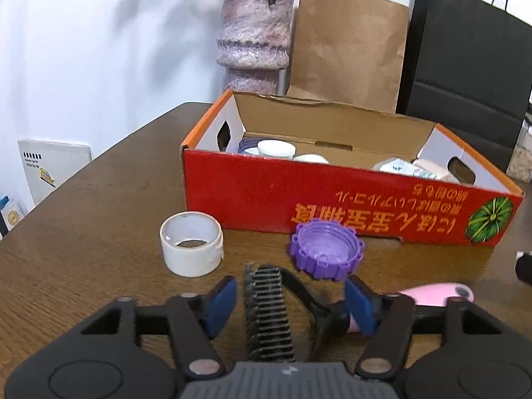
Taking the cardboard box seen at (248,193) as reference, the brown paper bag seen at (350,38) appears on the right side in the photo.
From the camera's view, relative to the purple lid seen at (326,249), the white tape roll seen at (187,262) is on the left.
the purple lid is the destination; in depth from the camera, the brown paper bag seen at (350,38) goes closer
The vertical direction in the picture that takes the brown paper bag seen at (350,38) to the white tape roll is down.
